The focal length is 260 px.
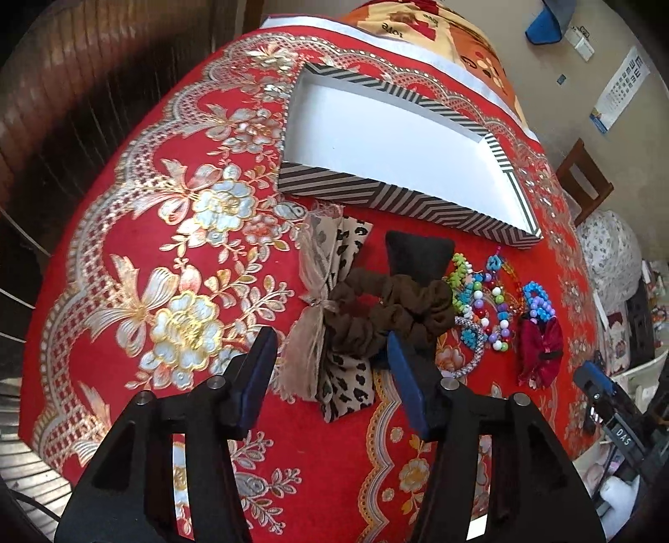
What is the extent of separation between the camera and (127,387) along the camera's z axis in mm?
120

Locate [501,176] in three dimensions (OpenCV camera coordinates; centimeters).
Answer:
(26.6, -15.2, 31.7)

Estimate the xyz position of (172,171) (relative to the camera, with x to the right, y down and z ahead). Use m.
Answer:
(-0.143, -0.092, 0.187)

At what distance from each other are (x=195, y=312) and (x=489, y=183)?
0.395 metres

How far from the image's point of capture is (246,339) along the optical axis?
0.157 metres

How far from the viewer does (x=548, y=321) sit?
0.221 metres

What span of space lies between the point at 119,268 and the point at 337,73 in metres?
0.343

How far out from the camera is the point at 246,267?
0.577 feet

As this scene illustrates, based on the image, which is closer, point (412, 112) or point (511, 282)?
point (511, 282)

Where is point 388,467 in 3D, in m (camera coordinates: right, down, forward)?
(0.042, 0.140, 0.145)

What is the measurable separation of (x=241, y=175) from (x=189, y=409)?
0.194m

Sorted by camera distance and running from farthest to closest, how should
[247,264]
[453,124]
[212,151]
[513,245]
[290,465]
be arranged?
[453,124] → [513,245] → [212,151] → [247,264] → [290,465]

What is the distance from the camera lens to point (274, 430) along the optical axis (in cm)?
13.9

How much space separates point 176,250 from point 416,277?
0.174 meters

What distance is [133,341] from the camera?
5.23 inches

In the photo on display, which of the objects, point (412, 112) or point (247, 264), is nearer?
point (247, 264)

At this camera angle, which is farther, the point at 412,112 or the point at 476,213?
the point at 412,112

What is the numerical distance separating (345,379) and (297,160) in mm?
189

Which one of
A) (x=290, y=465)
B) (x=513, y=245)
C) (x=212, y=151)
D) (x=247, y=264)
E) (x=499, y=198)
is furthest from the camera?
(x=499, y=198)

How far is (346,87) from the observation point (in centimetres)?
29.6

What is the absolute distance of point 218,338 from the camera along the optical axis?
0.152 meters

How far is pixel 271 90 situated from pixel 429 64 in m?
0.337

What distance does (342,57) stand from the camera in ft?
1.066
